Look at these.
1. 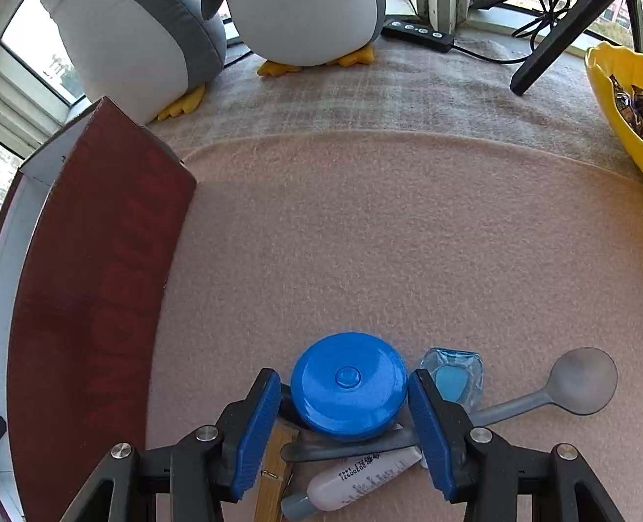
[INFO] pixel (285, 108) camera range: 9 inches
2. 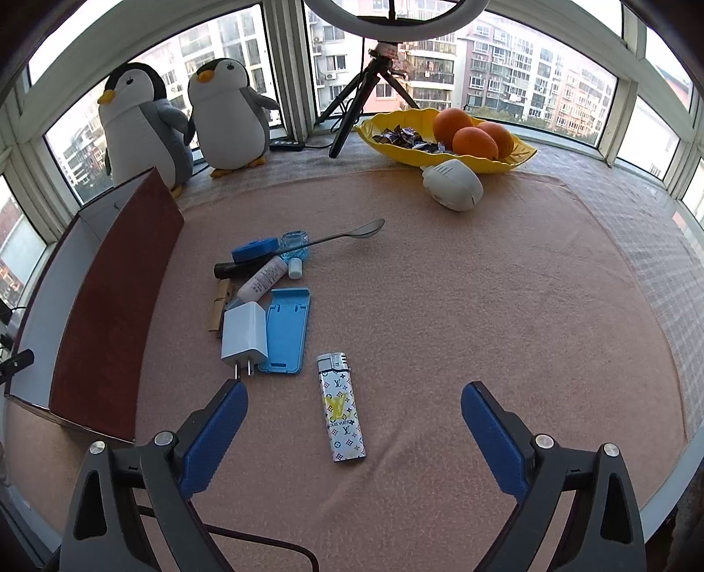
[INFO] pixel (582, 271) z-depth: 10 inches
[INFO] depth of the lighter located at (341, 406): 7 inches
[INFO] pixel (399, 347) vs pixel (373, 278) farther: Pixel (373, 278)
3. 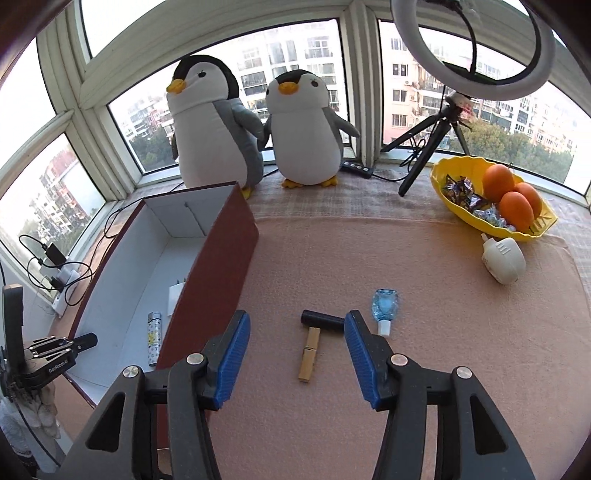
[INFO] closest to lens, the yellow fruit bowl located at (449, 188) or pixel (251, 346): Pixel (251, 346)
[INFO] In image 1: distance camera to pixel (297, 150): 8 inches
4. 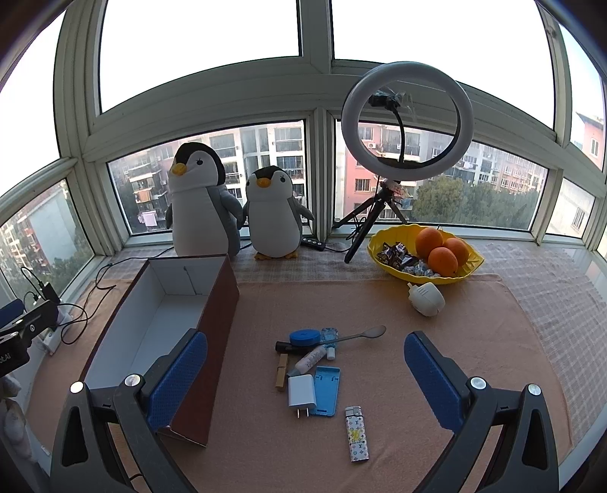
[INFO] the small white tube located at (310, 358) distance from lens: 13 inches
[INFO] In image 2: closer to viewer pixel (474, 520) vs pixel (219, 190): Pixel (474, 520)
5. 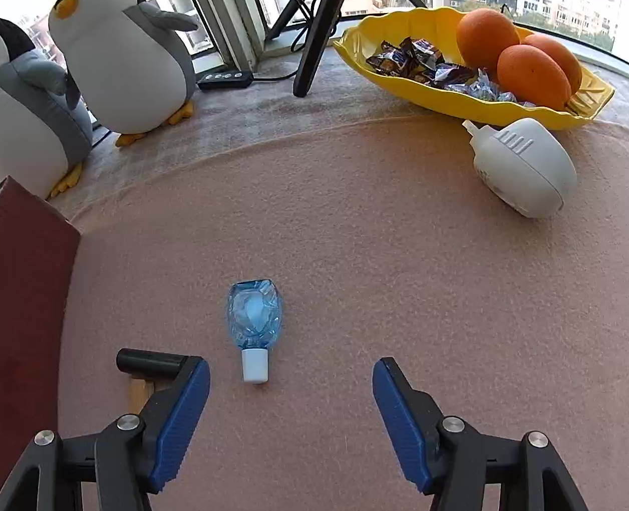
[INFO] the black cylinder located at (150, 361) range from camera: 6 inches
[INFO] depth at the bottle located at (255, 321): 6 inches
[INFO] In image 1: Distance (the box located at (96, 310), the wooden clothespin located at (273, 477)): 5 inches
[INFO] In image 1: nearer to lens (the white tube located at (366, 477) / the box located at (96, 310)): The white tube
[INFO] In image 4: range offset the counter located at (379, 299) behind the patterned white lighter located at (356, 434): 8 inches
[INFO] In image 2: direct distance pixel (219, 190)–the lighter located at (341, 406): 15 inches
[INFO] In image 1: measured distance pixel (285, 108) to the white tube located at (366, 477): 10 inches
